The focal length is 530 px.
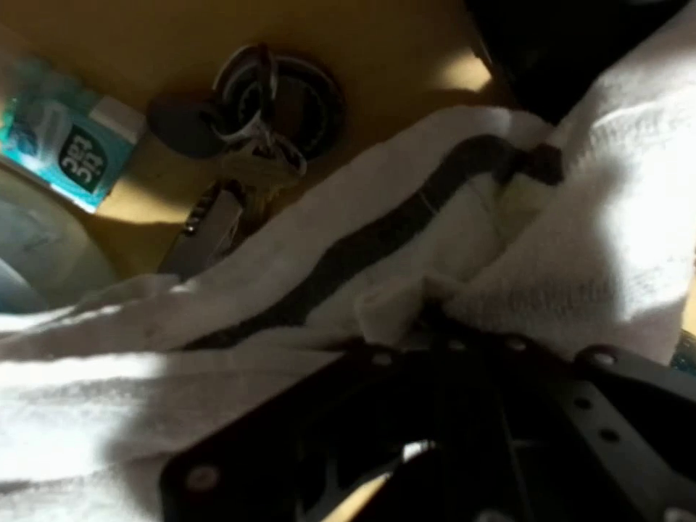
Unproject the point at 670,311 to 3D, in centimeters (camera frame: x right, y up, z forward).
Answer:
(7.9, -1.2, 12.9)

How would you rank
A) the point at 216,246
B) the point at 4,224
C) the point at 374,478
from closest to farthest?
the point at 374,478 → the point at 4,224 → the point at 216,246

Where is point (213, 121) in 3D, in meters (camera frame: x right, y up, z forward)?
(-0.048, 0.050, 0.193)

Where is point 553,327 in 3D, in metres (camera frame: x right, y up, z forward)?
(0.051, -0.016, 0.131)

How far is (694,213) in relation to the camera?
5.11 inches

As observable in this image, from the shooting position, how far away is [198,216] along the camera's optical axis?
0.745 ft

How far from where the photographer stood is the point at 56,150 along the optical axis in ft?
0.66

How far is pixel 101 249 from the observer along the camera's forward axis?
248 millimetres

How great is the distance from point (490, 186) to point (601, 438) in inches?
3.56

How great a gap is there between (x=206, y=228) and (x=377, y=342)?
0.12 m

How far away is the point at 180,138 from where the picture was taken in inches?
8.13

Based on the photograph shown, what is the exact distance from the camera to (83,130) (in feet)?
0.65

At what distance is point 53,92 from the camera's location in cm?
19.5

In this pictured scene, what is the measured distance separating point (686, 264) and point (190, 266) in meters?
0.18

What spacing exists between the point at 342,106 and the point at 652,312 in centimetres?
12.6

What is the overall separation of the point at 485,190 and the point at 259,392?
0.291 feet

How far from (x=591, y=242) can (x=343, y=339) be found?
2.67 inches

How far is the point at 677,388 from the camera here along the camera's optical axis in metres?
0.11

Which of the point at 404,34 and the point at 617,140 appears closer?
the point at 617,140

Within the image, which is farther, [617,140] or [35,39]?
[35,39]

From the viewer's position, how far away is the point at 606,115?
13.4 cm

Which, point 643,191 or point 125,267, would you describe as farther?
point 125,267

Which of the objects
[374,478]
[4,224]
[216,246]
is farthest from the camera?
[216,246]
